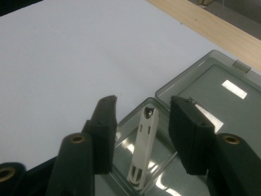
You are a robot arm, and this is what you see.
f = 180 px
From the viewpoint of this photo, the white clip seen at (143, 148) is 15.4 cm away.
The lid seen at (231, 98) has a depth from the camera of 20.9 cm.
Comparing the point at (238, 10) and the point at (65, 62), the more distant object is the point at (238, 10).
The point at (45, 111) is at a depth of 19.4 cm.
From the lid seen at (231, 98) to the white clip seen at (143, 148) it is 12.8 cm.
